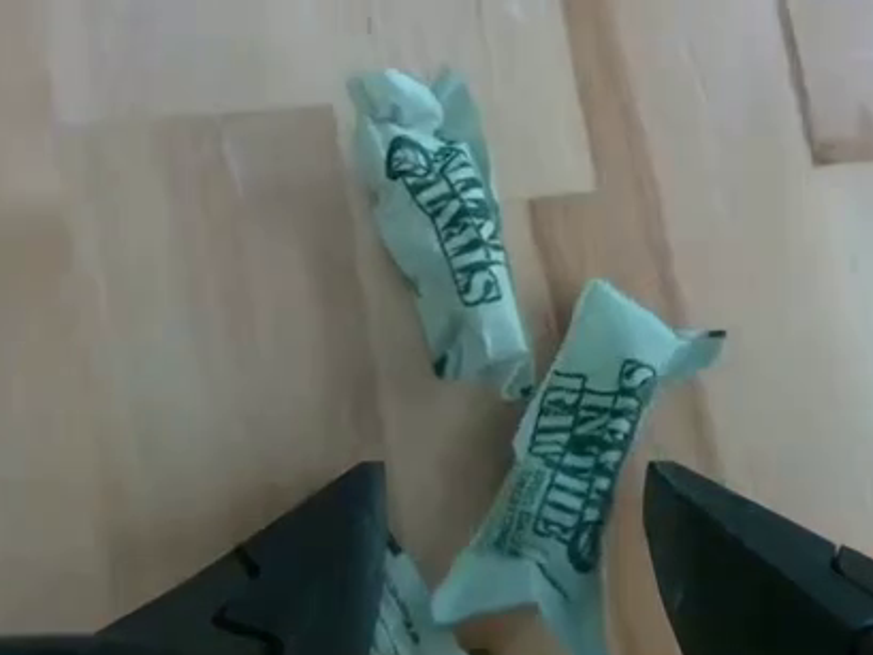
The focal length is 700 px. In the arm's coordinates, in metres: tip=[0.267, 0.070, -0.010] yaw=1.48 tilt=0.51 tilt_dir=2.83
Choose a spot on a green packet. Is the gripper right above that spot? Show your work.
Green packet: at (568, 474)
Spot straight below the gripper: (532, 497)
Error right in the picture ≈ 0.005 m
Error up in the picture ≈ 0.004 m
Picture right, in the arm's axes = (cos(yaw), sin(yaw)) = (cos(1.48), sin(1.48)) = (0.091, 0.996)
Picture up, in the arm's axes = (-sin(yaw), cos(yaw)) = (-0.996, 0.091)
Move = error right × picture right + error up × picture up = 0.005 × (0.091, 0.996) + 0.004 × (-0.996, 0.091) = (-0.004, 0.005) m
Target = tip + move = (0.267, 0.070) + (-0.004, 0.005) = (0.263, 0.075) m
Distance to move = √((-0.004)² + 0.005²) = 0.006 m
Lined up (within 0.02 m)? 0.006 < 0.02, so yes
